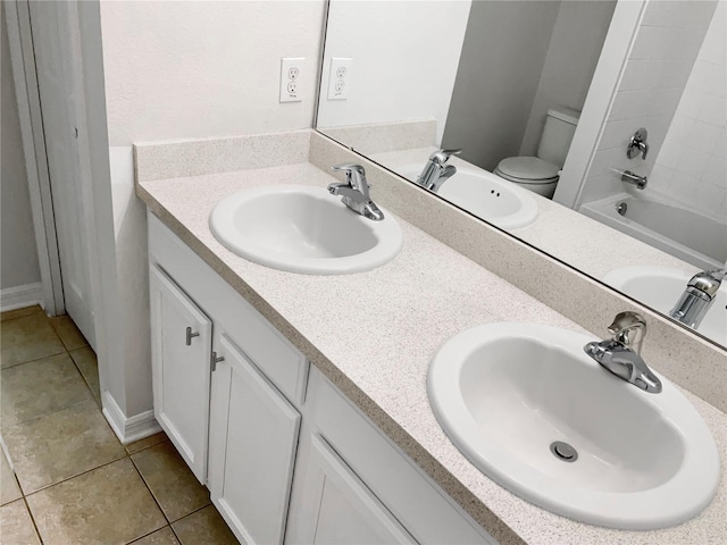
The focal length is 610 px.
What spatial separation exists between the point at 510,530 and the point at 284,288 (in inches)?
24.0

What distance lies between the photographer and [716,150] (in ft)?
3.30

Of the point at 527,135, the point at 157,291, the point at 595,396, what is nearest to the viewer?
the point at 595,396

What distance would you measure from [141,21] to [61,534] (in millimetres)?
1300

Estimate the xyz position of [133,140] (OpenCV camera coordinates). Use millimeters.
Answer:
(-556, -320, 1470)

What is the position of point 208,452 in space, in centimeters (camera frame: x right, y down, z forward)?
(-40, 47, 158)

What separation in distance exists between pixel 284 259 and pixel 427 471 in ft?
1.83

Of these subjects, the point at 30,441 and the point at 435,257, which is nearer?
the point at 435,257

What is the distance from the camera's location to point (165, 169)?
1.54 metres

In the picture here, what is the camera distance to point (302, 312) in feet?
3.60

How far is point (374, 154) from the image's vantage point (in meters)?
1.67

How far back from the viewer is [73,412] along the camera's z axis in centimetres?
198

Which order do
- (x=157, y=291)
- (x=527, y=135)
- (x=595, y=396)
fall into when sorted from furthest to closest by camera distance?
(x=157, y=291)
(x=527, y=135)
(x=595, y=396)

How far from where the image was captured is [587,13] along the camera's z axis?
3.70 feet

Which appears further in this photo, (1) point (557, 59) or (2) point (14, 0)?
(2) point (14, 0)

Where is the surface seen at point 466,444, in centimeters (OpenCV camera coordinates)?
(14, 24, 83)

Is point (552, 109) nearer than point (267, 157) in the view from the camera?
Yes

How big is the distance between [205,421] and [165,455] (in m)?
0.43

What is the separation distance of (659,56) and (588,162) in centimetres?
22

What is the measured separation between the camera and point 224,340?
1355 mm

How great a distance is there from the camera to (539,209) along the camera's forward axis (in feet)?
4.14

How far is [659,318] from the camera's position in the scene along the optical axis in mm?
1074

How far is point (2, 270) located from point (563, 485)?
231 cm
